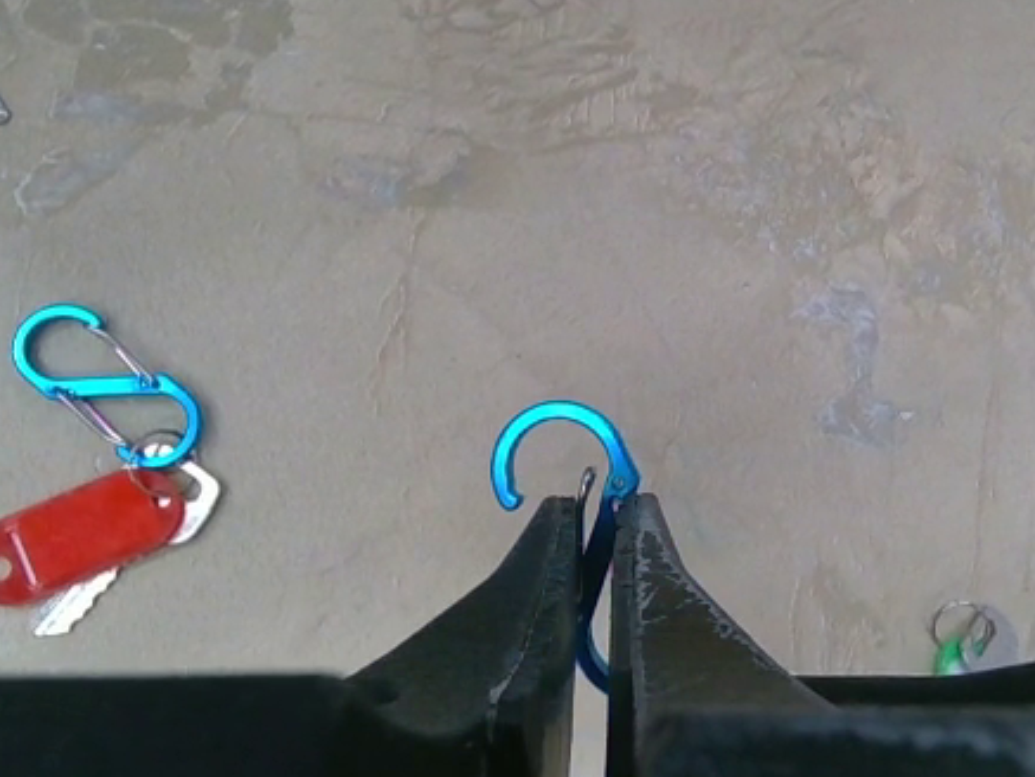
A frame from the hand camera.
Question: Once the picture is rotated 180 degrees, which would have the smaller top-origin y pixel value, the blue clip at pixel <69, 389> or the red-tagged key at pixel <112, 519>?
Answer: the red-tagged key

Question: Of left or right, which half of the picture lacks the blue clip?
Answer: right

Question: If you rotated this photo by 180 degrees, would the blue clip be the higher of the two, compared with the red-tagged key at pixel <112, 519>?
Answer: no

